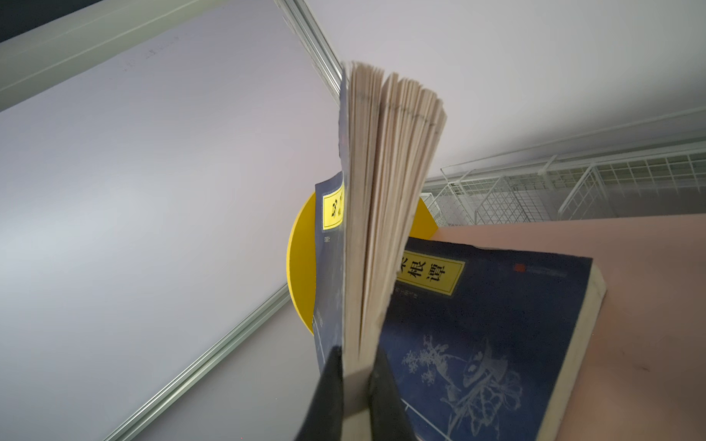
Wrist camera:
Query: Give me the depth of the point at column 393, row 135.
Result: Looks like 68 mm.
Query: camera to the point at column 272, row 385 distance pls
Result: I'd say 596 mm.
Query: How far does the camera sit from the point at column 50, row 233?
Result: Roughly 462 mm from the viewpoint.
